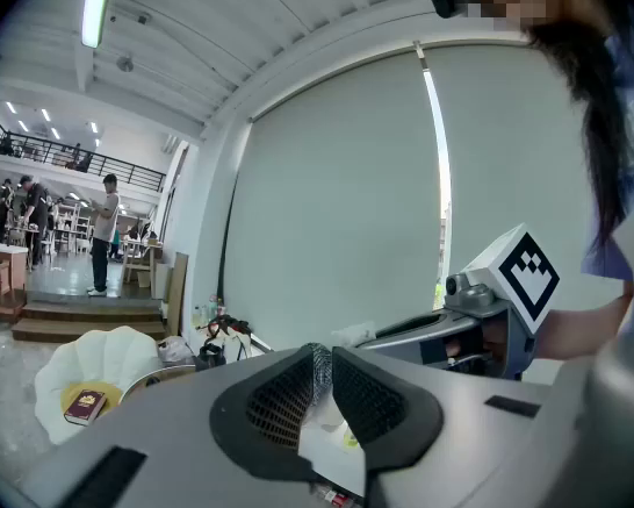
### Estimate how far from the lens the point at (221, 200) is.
1.548 m

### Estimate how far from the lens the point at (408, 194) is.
0.656 m

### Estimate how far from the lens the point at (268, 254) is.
1.150 m

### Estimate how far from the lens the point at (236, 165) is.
1.621 m

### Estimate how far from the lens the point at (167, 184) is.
4.733 m

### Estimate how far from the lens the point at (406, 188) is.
0.661 m

